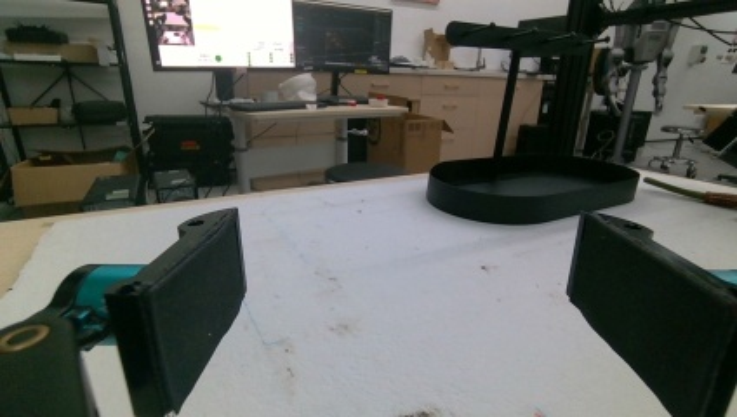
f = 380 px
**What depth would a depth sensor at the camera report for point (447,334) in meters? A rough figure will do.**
0.2 m

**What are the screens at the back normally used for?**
They are used to display images and information from a computer.

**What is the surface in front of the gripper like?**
It is a flat white surface with some dark smudges and specks on it.

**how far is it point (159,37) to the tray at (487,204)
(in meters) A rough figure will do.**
1.6 m

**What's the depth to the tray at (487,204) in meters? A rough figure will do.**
0.4 m

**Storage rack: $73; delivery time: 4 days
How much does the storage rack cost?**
$73

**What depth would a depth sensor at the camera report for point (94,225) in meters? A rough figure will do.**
0.4 m

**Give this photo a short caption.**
Robot gripper over a white tabletop in a lab

